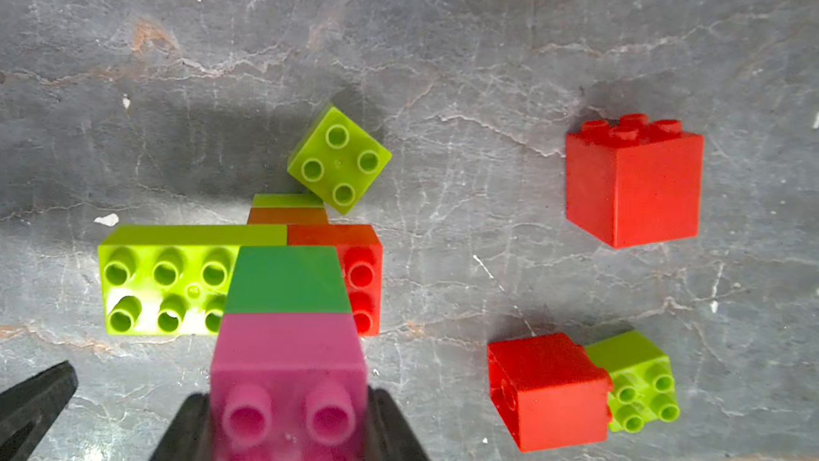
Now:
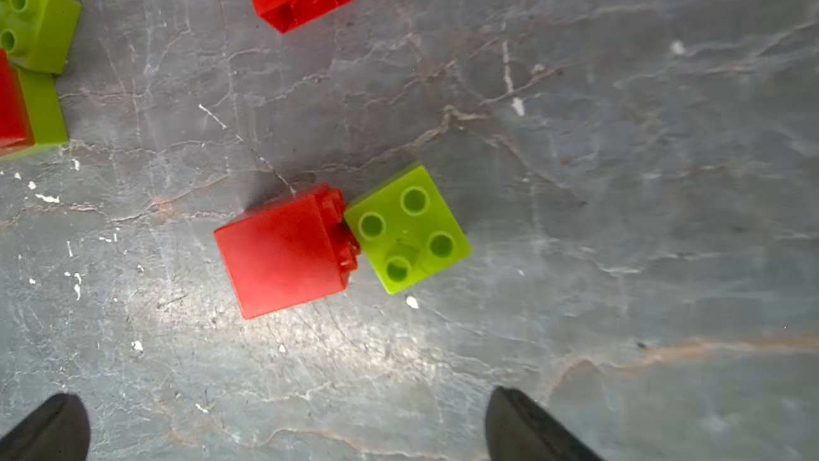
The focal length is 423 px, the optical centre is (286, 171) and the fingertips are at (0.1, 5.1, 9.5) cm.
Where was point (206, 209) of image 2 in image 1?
[454, 336]
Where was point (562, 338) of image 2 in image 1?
[683, 448]
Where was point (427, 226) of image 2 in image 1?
[663, 399]
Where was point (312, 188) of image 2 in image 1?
[552, 336]
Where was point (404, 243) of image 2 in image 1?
[645, 408]
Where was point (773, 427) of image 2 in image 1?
out of view
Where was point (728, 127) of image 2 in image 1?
out of view
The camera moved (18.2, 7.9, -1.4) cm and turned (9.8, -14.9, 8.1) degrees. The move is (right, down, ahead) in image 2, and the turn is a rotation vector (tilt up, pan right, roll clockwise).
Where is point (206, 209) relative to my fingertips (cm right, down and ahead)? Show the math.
In image 1: (454, 336)
Lens distortion: small
Without the rotation = (454, 336) rotated by (-9.8, 14.9, -8.1) degrees = (660, 423)
Disparity in x = 660 - 206 = 454 px
Pixels from centre = 660 - 286 = 374 px
Depth = (focal length · move right - pixels from centre · move ahead) / disparity = (423 · 18.2 - 374 · (-1.4)) / 454 = (7698.6 - (-523.6)) / 454 = 8222.2 / 454 = 18.1 cm
Right of the camera = (x - centre x) · depth / focal length = (206 - 286) · 18.1 / 423 = -3.4 cm
Down from the camera = (y - centre y) · depth / focal length = (209 - 171) · 18.1 / 423 = 1.6 cm
From the fingertips = (right, down, depth) - fingertips = (-3.4, 1.6, 18.1) - (0.1, 5.1, 9.5) = (-3.5, -3.5, 8.6) cm
Between the fingers? no
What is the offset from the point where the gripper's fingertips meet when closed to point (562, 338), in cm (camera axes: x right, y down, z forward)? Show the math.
In image 1: (683, 448)
Lens distortion: small
Without the rotation = (683, 448) rotated by (-9.8, 14.9, -8.1) degrees = (1158, 619)
Disparity in x = 1158 - 562 = 596 px
Pixels from centre = 1158 - 286 = 872 px
Depth = (focal length · move right - pixels from centre · move ahead) / disparity = (423 · 18.2 - 872 · (-1.4)) / 596 = (7698.6 - (-1220.8)) / 596 = 8919.4 / 596 = 15.0 cm
Right of the camera ≈ 9.8 cm
Down from the camera ≈ 5.5 cm
From the fingertips = (right, down, depth) - fingertips = (9.8, 5.5, 15.0) - (0.1, 5.1, 9.5) = (9.7, 0.4, 5.5) cm
Between the fingers? no
